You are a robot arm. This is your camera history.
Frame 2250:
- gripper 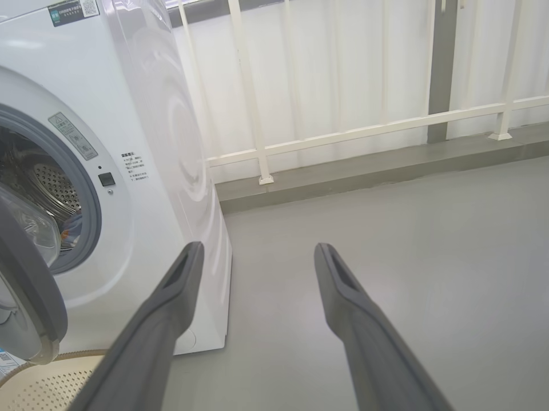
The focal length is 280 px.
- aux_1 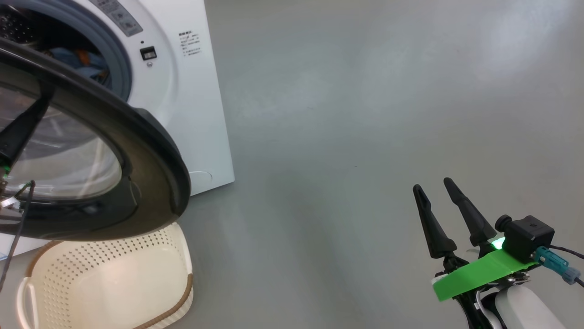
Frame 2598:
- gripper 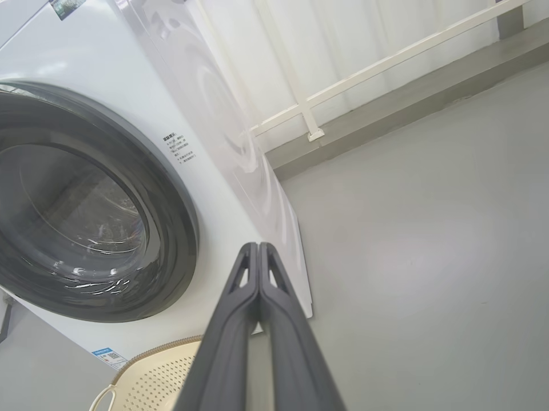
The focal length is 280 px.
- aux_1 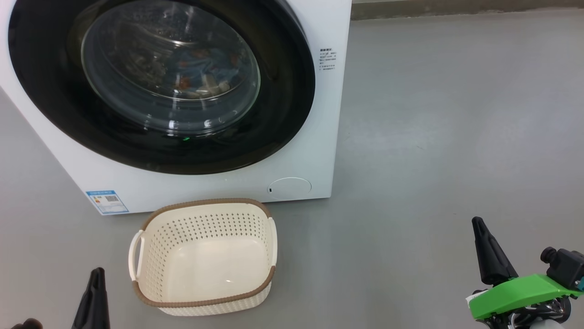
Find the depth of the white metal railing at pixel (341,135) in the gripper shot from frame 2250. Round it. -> 49 in
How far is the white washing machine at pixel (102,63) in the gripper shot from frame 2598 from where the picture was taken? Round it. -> 13 in
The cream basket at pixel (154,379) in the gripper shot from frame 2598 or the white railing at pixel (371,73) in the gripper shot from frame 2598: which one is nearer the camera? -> the cream basket
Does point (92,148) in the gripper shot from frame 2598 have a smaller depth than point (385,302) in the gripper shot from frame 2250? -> yes
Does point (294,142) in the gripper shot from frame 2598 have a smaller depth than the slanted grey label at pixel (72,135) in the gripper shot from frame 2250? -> no
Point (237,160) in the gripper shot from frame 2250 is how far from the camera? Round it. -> 48 in
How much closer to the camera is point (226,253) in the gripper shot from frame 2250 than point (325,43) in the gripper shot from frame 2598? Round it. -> 9 in
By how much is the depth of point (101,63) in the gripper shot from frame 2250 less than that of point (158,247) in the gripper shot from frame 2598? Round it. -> 5 in
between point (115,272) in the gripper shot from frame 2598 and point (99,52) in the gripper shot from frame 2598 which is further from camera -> point (115,272) in the gripper shot from frame 2598
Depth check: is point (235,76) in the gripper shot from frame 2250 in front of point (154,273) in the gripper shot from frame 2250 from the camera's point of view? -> no
